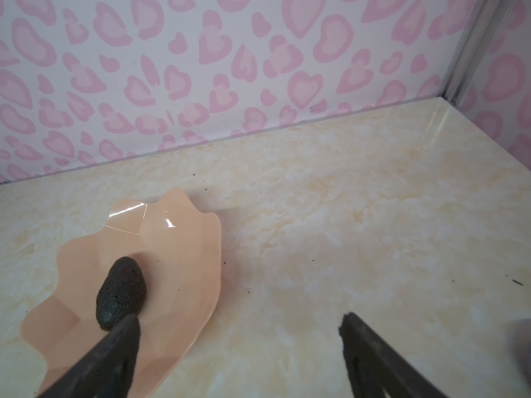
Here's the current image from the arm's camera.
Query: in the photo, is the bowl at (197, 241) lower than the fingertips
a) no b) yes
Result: a
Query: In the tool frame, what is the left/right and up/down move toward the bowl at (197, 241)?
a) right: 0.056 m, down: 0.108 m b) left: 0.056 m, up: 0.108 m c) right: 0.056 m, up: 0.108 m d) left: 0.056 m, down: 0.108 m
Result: d
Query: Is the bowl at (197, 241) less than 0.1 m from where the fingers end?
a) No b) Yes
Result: a
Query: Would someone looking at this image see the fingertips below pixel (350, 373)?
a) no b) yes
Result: a
